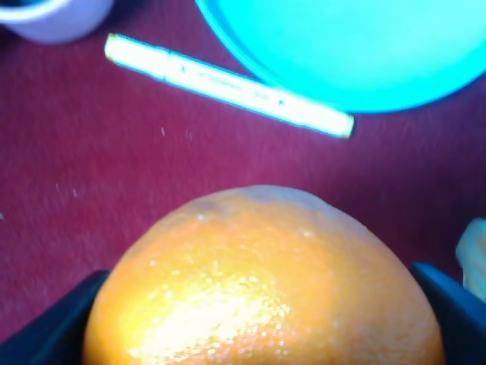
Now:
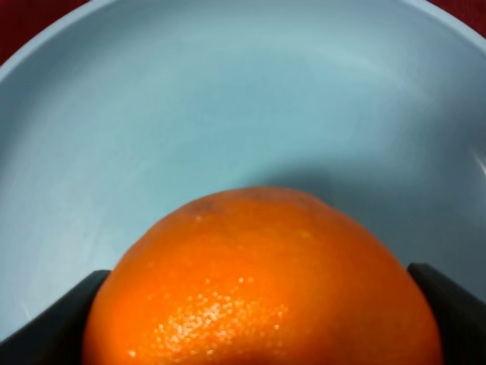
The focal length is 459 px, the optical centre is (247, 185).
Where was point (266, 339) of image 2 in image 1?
moved
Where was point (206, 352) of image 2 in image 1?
moved
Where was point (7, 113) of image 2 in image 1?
out of view
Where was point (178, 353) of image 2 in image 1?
moved
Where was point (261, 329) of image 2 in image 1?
moved
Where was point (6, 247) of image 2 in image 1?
out of view
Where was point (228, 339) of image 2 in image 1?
moved
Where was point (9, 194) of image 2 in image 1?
out of view
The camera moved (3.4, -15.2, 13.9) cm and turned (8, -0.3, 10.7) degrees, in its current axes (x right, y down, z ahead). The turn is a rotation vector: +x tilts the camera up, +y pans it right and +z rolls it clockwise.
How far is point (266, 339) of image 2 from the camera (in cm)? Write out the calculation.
In image 1: it moved, so can't triangulate
Depth by eye ≈ 7.4 cm
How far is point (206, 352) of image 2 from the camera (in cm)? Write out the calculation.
In image 1: it moved, so can't triangulate
Depth by eye ≈ 7.3 cm
